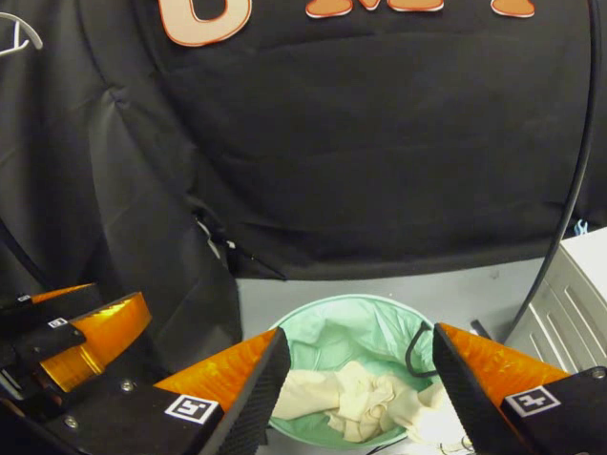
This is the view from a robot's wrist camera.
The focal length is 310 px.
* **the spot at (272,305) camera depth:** 1.140 m
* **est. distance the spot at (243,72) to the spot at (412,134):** 0.491 m
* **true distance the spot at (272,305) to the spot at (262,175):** 0.567 m
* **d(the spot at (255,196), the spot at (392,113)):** 0.507 m
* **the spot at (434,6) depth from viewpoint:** 0.495 m
